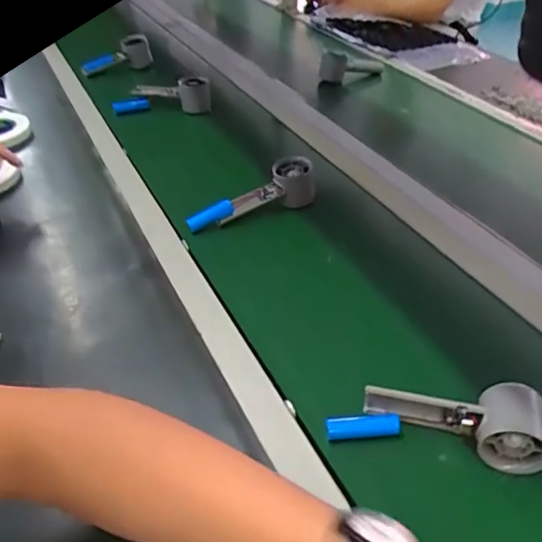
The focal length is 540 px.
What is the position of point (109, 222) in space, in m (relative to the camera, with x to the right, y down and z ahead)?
(-0.229, -0.070, 0.768)

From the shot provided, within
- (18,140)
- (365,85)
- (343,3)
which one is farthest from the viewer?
(343,3)

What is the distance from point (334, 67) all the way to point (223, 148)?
30.5 centimetres

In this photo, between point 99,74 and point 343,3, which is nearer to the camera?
point 99,74

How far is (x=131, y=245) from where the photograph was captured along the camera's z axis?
29.06 inches

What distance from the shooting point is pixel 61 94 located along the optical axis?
3.468ft

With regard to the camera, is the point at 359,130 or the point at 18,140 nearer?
the point at 18,140

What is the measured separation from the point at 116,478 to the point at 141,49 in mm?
993

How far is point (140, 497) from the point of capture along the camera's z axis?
0.32 m

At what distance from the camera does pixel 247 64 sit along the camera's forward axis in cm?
118.8

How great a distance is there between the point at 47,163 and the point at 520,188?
1075 mm

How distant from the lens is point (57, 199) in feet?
2.87

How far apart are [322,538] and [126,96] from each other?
86.9cm

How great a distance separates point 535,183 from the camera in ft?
4.27

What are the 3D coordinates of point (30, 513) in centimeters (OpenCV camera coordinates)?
(-20.0, 20.1, 45.0)

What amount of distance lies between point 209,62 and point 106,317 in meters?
0.87

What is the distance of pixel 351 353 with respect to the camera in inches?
31.14

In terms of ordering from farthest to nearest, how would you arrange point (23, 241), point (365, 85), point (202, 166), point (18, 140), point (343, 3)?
point (343, 3) > point (365, 85) > point (202, 166) > point (18, 140) > point (23, 241)

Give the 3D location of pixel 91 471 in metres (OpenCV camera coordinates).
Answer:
(-0.110, 0.123, 0.332)

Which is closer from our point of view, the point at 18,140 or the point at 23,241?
the point at 23,241

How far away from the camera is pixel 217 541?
303 millimetres

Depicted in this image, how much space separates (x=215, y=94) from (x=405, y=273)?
1.842ft

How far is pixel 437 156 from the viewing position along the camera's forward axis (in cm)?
132.9
